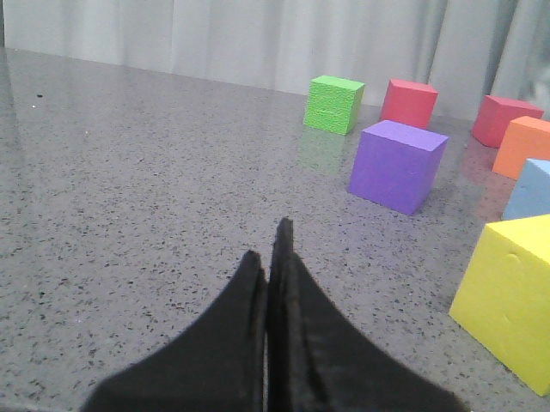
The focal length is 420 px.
**The point at (x=100, y=253) closer than 100 mm to the lens? Return JSON.**
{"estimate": false}

**The point at (x=504, y=71) closer than 1700 mm to the lens? Return JSON.**
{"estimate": true}

**The point at (x=473, y=112) closer than 1500 mm to the lens? Return JSON.**
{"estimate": true}

**The point at (x=536, y=28) closer than 400 mm to the lens? Return JSON.**
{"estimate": false}

**The point at (x=326, y=16) closer than 500 mm to the lens? Return JSON.**
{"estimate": false}

